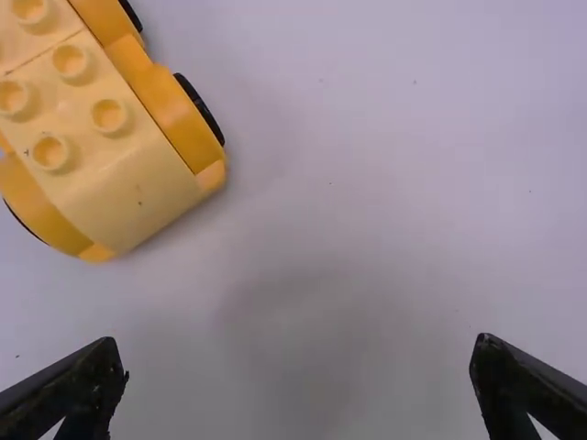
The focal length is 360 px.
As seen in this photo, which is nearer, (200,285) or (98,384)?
(98,384)

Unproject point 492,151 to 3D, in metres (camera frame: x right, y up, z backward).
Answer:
(0.079, 0.029, -0.142)

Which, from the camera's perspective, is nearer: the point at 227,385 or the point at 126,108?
the point at 126,108

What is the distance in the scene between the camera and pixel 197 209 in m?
0.13

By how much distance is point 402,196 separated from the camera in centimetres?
13.7

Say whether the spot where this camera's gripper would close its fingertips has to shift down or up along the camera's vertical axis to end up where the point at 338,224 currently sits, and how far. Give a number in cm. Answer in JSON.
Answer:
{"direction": "up", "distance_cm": 3.5}

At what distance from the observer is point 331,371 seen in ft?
0.43

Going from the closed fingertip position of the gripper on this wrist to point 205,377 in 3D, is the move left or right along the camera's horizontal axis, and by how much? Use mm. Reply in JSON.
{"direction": "left", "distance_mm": 32}

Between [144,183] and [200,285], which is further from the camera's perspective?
[200,285]

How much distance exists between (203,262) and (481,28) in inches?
5.66

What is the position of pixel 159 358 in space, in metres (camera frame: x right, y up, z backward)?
(-0.047, -0.047, -0.124)

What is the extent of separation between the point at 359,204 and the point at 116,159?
0.272ft

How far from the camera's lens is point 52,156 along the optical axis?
87 millimetres

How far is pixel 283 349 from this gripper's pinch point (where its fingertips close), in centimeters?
3.6

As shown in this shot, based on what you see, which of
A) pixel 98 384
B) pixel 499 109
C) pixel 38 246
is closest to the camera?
pixel 98 384

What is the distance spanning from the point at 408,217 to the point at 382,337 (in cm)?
4.6

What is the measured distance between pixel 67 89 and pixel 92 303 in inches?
2.81

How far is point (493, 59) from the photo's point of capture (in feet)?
0.47

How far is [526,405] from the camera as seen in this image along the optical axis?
2.87 inches

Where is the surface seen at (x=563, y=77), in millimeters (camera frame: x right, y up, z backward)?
(111, 61, -147)

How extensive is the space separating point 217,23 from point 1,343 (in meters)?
0.14

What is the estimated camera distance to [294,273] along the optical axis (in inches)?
5.16

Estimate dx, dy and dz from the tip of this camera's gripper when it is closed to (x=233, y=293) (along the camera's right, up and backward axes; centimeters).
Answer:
(-2.3, 1.0, -3.4)

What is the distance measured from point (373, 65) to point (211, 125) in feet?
0.23

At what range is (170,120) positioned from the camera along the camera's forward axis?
0.10 meters

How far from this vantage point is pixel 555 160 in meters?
0.14

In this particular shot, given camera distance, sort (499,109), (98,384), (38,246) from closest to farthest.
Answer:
(98,384) < (38,246) < (499,109)
